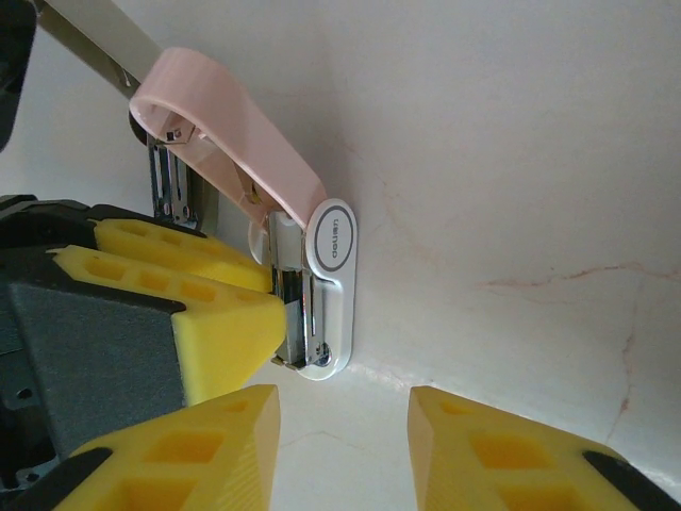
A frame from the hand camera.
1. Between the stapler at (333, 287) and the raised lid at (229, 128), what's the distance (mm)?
approx. 61 millimetres
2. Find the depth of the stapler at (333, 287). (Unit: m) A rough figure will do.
approx. 0.14 metres
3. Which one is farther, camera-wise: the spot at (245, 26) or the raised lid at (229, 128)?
the spot at (245, 26)
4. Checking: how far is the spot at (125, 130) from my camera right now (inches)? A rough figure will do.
approx. 9 inches
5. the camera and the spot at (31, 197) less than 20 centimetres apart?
yes
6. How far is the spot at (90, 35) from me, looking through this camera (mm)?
approx. 132 millimetres
